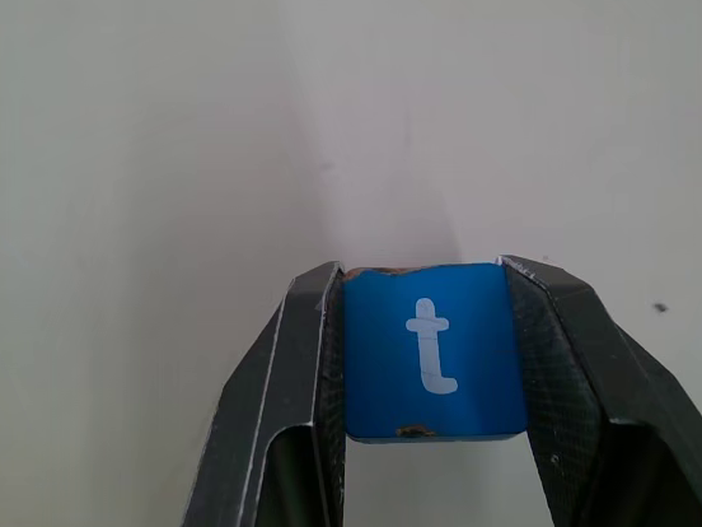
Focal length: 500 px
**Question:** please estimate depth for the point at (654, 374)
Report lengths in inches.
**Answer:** 2.5in

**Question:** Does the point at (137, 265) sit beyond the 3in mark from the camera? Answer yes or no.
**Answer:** yes

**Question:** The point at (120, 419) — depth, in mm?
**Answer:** 120mm

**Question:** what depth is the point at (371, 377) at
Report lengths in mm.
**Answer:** 89mm

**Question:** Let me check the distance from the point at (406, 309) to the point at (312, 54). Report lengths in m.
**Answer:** 0.093m

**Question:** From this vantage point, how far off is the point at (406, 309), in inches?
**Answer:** 3.7in

